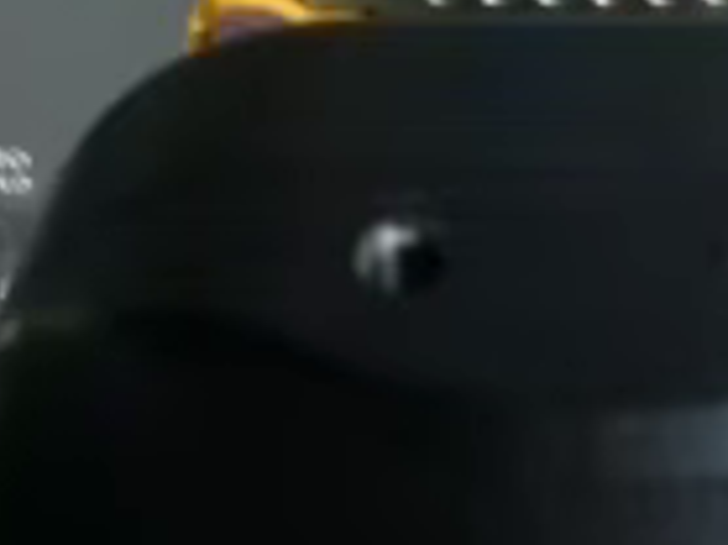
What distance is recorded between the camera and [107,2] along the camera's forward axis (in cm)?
27.9

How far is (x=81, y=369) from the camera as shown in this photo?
79 mm

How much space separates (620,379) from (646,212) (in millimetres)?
12

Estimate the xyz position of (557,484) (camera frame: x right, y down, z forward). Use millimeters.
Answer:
(8, 9, 68)

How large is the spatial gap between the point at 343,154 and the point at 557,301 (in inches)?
0.67

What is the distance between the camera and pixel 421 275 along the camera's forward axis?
0.264 feet

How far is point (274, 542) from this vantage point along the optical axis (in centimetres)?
7.1

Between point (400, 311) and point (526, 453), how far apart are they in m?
0.010

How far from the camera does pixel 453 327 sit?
2.90 inches

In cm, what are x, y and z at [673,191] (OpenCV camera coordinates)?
(1.6, -0.4, 7.9)

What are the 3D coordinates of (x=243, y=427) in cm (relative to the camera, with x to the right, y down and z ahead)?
(-0.5, 0.7, 7.3)

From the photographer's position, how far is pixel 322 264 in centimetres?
7.8

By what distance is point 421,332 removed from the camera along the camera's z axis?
0.074 meters

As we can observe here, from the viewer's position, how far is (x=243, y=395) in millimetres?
74

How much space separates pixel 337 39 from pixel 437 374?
2.9cm

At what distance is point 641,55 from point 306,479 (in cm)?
3.4

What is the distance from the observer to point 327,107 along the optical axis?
8.9cm
